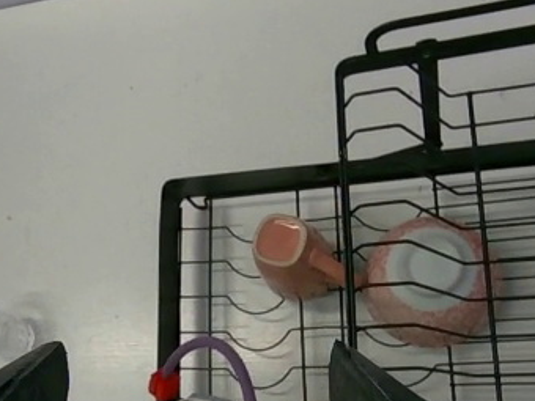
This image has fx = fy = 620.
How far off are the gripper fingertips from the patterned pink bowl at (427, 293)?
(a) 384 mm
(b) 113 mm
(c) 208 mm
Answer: (a)
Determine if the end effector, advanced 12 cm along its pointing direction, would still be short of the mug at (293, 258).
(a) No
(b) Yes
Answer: (b)
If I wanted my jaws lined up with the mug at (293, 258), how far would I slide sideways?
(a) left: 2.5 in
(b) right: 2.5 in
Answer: (b)
